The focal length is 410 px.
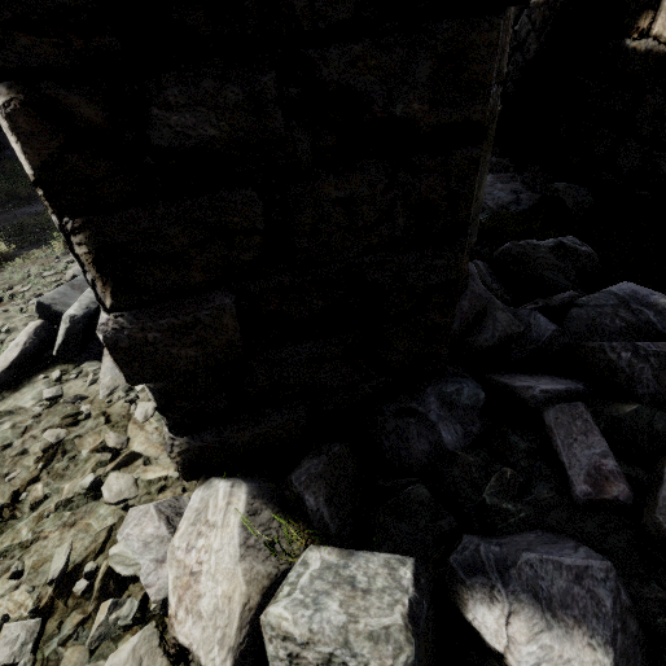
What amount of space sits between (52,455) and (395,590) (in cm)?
212

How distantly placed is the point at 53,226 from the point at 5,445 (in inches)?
183

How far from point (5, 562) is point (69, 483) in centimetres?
42

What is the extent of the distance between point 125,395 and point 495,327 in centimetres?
239

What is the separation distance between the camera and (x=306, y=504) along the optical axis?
1.58 metres

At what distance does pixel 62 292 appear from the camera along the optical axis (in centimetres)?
367

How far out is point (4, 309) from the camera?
3.96m

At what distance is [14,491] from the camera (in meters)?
2.15

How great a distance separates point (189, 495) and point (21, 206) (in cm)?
954

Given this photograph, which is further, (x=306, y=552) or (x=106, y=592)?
(x=106, y=592)

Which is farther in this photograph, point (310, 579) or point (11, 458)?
point (11, 458)

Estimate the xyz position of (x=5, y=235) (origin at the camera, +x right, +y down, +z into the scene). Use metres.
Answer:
(-5.33, -1.61, 6.40)

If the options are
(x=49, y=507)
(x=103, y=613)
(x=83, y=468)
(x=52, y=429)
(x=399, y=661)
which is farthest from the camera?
(x=52, y=429)

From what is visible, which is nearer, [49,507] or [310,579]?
[310,579]

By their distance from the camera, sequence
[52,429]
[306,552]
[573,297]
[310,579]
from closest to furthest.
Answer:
[310,579] < [306,552] < [52,429] < [573,297]

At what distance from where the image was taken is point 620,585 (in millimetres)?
1162

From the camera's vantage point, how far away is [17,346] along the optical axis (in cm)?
307

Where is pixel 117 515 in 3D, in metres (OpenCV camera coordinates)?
(-1.06, 0.88, 2.02)

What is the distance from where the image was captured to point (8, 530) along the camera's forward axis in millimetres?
1960

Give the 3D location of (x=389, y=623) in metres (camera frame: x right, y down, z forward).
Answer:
(0.14, 0.73, 1.10)

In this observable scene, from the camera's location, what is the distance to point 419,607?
1.18 meters

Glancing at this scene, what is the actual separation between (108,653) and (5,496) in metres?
1.10

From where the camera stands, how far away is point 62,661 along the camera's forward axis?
1526 mm
